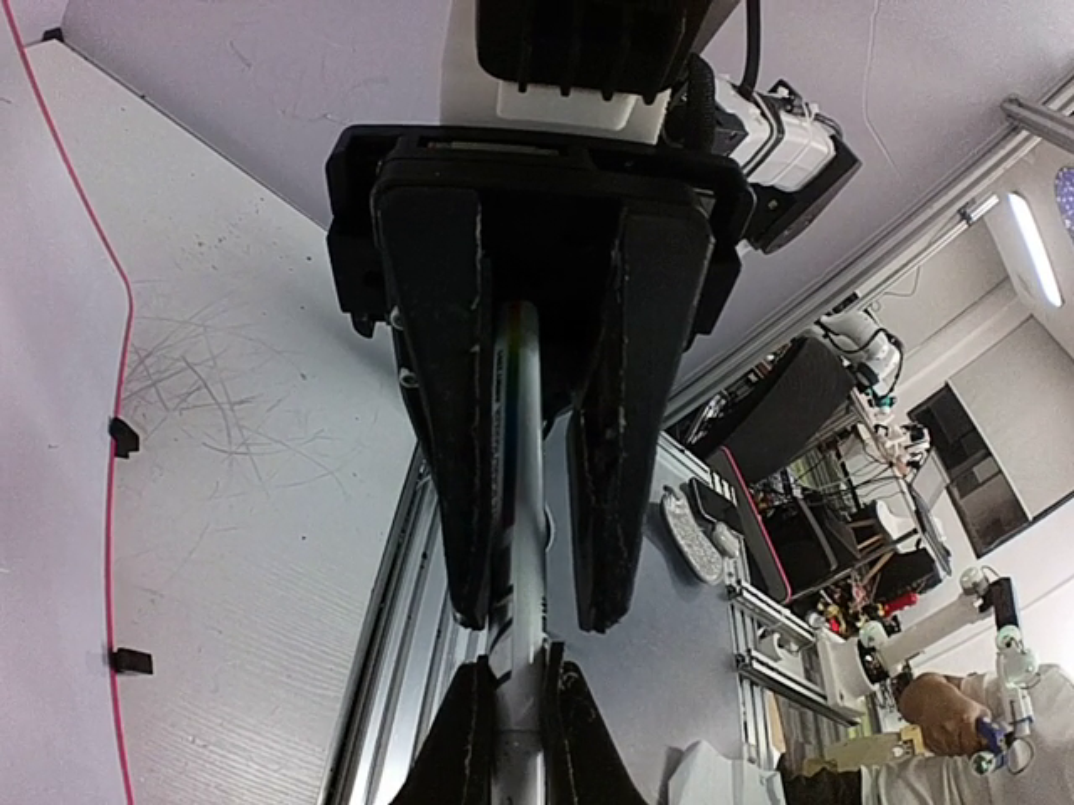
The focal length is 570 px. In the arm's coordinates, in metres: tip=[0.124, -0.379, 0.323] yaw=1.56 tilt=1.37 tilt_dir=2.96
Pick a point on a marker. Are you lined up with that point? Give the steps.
Marker: pixel (526, 438)
Spot straight below the gripper: (191, 781)
Offset right in the picture ≈ -0.015 m, after correcting for the viewing angle (in raw pixels, the point is right of the landing spot)
Offset up in the picture ≈ 0.038 m
Picture right, in the arm's axes = (cos(yaw), sin(yaw)) = (cos(1.56), sin(1.56)) = (0.011, 1.000)
Picture up, in the arm's axes = (-sin(yaw), cos(yaw)) = (-1.000, 0.011)
Move = offset right × picture right + offset up × picture up = -0.015 × (0.011, 1.000) + 0.038 × (-1.000, 0.011) = (-0.038, -0.015) m
New position = tip + move = (0.124, -0.379) + (-0.038, -0.015) = (0.086, -0.394) m
Length of the move = √((-0.038)² + (-0.015)²) = 0.041 m
Lined up (within 0.02 m)? 0.041 ≥ 0.02, so no
